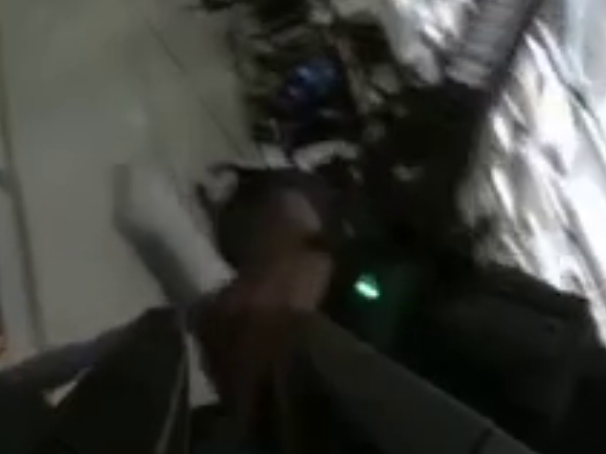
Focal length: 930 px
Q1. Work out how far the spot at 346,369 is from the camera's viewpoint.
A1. Estimated at 0.09 metres.

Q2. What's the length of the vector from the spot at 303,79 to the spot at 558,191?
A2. approx 1.35 metres

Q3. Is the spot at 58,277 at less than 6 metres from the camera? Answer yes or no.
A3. yes

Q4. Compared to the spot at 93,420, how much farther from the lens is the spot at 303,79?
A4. My estimate is 4.14 metres.

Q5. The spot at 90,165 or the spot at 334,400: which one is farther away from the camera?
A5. That would be the spot at 90,165.

